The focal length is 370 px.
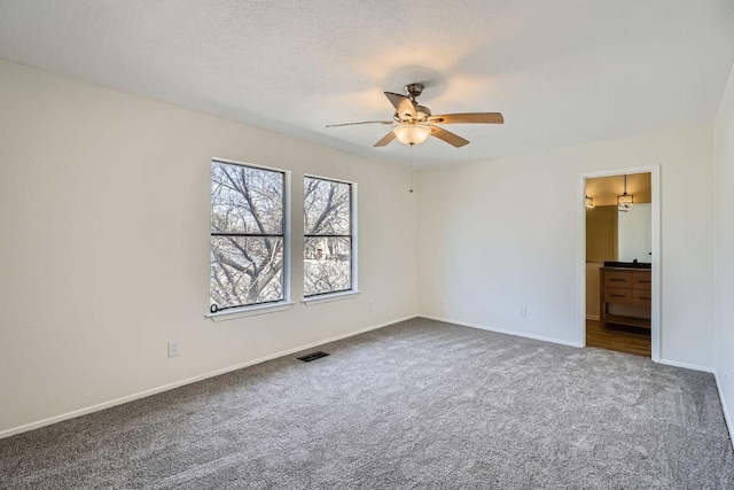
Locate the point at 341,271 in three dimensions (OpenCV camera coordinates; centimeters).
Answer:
(-34, 35, 486)

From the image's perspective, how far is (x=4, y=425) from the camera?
2.35 m

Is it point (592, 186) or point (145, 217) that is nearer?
point (145, 217)

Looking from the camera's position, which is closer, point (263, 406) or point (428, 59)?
point (428, 59)

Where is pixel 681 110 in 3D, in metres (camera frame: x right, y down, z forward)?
(2.75, -1.17, 3.20)

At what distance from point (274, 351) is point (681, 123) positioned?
4.68 meters

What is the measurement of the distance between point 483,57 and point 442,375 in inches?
104

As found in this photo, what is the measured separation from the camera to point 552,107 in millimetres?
3137

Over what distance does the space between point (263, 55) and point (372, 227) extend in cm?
310

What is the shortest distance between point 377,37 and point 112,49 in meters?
1.63

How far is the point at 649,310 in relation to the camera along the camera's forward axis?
5211mm

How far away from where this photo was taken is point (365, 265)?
5062 mm

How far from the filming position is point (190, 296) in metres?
3.27

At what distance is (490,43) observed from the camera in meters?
2.12

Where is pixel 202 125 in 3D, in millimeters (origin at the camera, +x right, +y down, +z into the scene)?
(-1508, -1093, 3355)

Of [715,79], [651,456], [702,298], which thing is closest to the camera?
[651,456]

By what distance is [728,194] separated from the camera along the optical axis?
7.96 ft

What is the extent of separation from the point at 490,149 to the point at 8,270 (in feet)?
15.2

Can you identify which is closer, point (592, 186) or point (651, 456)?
point (651, 456)

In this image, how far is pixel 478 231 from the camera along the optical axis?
527 centimetres

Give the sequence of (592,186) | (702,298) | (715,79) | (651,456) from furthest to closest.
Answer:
(592,186) → (702,298) → (715,79) → (651,456)

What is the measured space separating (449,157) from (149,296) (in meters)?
3.84

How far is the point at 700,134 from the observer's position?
360cm
